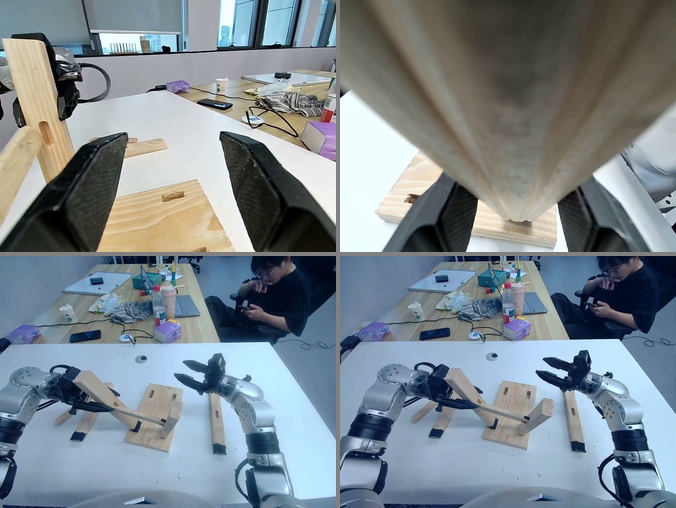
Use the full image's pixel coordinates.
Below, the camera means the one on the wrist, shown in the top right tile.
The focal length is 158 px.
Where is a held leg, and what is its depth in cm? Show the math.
Location: (508, 105)
Opposite edges: (374, 110), (666, 110)
Apparent size = 666 - 374 = 292 px
Actual size: about 8.0 cm
Depth = focal length * actual size / apparent size = 158 * 8.0 / 292 = 4.3 cm
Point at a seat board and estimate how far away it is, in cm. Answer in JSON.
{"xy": [397, 203], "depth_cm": 17.8}
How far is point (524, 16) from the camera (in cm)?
3.0
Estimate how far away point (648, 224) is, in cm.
21.4
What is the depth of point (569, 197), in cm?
6.9
